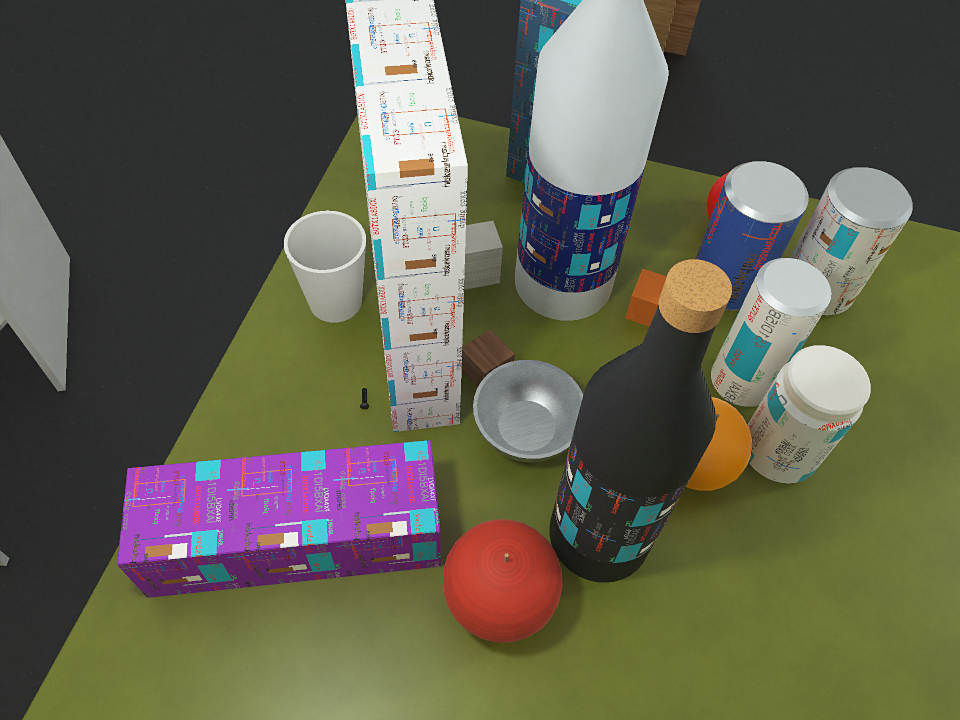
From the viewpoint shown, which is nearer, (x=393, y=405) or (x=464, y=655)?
(x=464, y=655)

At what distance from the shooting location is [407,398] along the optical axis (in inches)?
25.43

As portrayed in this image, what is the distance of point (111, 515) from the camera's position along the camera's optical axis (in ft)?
5.124

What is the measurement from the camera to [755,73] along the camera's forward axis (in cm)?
229.7

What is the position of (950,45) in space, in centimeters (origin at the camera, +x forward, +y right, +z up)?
(239.1, 130.3, 87.1)

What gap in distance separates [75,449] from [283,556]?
4.044ft

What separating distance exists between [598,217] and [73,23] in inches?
86.31

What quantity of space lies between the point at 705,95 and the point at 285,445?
1.887 metres

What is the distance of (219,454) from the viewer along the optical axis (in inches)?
26.42

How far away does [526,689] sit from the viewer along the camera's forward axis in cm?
58.4

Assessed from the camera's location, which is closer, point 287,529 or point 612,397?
point 612,397

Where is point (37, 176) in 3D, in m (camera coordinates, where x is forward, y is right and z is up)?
(2.007, -1.028, 0.426)

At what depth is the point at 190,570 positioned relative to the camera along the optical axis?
1.885ft

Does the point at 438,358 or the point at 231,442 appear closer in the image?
the point at 438,358

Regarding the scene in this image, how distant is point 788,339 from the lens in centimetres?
62.4

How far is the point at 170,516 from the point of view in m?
0.570

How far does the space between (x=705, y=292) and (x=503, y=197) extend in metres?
0.462

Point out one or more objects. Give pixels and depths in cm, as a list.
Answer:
- jar [807, 413]: 59.2 cm
- can [853, 230]: 67.3 cm
